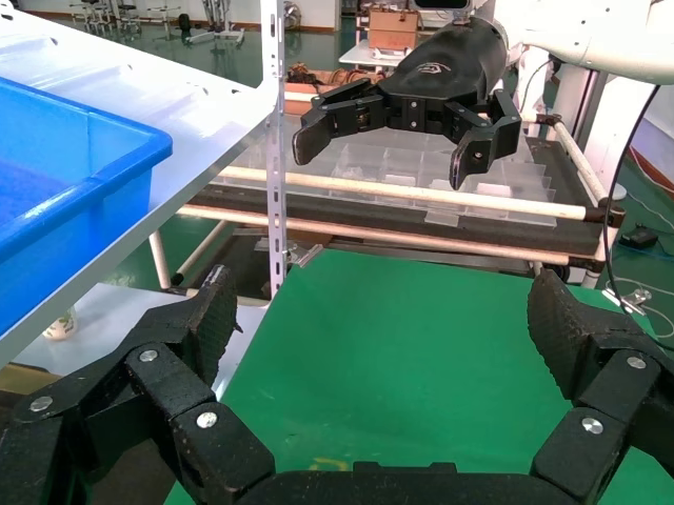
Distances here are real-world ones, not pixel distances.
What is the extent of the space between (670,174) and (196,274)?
2.963m

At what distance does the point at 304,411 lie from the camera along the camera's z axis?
55.2cm

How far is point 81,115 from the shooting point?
1.172ft

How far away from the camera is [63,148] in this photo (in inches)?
14.82

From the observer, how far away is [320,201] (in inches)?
42.72

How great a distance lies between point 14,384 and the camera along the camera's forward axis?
667mm

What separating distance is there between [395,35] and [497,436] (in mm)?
3004

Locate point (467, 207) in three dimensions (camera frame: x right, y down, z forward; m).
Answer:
(0.292, -0.100, 1.014)

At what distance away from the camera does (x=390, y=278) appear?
0.776 meters

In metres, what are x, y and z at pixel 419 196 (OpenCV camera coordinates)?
(0.173, -0.117, 0.952)

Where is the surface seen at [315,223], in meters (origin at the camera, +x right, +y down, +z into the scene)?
(-0.048, -0.065, 1.045)

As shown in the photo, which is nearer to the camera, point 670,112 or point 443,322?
point 443,322

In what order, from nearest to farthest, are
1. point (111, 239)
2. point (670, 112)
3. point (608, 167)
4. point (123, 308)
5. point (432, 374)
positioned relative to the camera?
point (111, 239) → point (432, 374) → point (123, 308) → point (608, 167) → point (670, 112)

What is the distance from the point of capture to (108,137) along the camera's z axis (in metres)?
0.359

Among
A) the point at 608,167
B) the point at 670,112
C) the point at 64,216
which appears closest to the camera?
the point at 64,216

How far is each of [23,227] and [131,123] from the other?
0.138m

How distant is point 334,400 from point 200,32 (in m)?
5.580

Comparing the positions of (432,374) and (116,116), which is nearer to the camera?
(116,116)

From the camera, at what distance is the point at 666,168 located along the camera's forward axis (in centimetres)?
286.7

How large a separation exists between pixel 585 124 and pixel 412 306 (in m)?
1.485

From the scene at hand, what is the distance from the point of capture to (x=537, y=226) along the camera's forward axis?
0.980m

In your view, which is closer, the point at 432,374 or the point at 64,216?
the point at 64,216

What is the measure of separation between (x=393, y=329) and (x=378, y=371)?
8.5 centimetres
